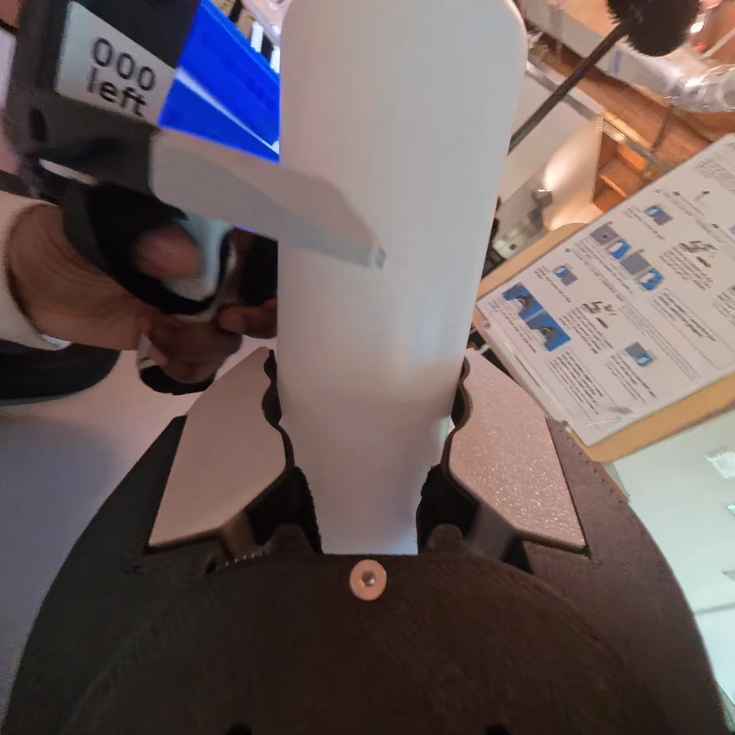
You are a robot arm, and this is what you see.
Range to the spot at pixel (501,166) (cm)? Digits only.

8.4

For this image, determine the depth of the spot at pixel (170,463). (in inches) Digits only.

2.9

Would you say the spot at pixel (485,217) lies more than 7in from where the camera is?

Nope.

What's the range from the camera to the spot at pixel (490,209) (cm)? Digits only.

8.8

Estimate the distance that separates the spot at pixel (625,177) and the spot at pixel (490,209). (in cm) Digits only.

698.8

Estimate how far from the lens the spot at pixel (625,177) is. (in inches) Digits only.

193.5

